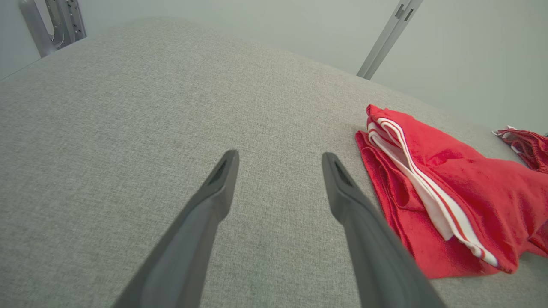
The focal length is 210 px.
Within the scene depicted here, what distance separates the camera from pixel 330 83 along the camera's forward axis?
345 millimetres

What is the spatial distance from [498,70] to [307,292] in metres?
1.035

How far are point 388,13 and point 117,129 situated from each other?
74.8cm

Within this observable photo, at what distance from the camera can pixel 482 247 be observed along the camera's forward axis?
0.171 m

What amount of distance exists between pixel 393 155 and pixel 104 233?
25.4cm

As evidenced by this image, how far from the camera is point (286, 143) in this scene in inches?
8.58

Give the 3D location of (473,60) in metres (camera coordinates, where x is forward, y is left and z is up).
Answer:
(0.688, -0.688, 0.296)

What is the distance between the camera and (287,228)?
0.163 m

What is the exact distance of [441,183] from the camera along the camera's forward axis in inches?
7.86

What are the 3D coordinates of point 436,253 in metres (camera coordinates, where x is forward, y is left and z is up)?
(0.175, -0.142, -0.094)

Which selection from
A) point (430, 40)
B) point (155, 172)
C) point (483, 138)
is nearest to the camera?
point (155, 172)

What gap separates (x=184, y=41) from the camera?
12.28 inches

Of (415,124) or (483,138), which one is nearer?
(415,124)

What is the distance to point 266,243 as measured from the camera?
0.153 metres

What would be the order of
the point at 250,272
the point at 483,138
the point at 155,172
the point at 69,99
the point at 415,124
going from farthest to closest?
the point at 483,138 > the point at 415,124 > the point at 69,99 > the point at 155,172 > the point at 250,272

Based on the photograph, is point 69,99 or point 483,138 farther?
point 483,138

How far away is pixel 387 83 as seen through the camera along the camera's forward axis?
75.8cm

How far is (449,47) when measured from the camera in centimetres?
66.5

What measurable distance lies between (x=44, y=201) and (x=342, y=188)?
18.2cm

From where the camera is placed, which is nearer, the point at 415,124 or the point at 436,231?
the point at 436,231

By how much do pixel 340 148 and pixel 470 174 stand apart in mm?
131

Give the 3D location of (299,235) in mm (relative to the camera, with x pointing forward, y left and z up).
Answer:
(163, -20, -70)

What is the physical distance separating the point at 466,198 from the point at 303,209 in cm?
16.3
